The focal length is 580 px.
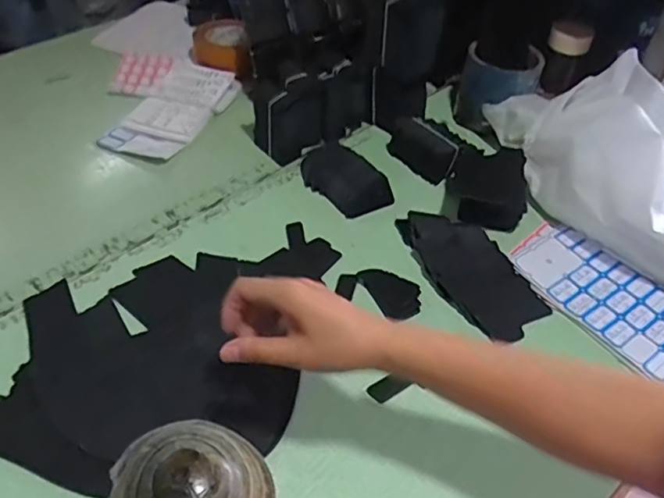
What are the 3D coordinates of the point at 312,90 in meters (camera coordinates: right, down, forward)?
(-0.026, -0.207, 0.766)

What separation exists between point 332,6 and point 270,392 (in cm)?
57.6

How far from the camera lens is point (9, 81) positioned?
34.73 inches

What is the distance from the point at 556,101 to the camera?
2.679ft

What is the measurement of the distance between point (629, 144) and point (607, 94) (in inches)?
4.74

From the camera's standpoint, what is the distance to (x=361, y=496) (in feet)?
1.630

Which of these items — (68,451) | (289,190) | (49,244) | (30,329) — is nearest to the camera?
(68,451)

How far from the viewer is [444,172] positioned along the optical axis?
29.96 inches

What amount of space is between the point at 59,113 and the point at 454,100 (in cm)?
59.1

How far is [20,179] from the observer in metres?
0.755

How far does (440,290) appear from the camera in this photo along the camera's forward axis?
64.8cm

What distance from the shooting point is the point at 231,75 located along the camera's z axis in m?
0.896

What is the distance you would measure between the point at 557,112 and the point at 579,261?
0.687 ft

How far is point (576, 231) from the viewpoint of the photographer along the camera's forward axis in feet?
2.337

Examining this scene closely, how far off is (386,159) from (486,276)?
0.805 feet

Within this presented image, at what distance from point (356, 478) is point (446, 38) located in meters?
0.708

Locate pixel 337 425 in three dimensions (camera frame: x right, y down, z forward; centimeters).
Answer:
(0.8, 28.6, 95.0)

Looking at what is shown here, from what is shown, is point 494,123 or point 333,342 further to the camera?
point 494,123

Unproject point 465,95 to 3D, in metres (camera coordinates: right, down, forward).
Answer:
(0.195, -0.225, 0.857)

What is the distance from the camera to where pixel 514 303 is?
641mm

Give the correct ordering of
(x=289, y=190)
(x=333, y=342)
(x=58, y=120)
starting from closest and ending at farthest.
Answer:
(x=333, y=342) → (x=289, y=190) → (x=58, y=120)

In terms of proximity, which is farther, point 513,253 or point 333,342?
point 513,253

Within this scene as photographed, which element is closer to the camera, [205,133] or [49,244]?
[49,244]
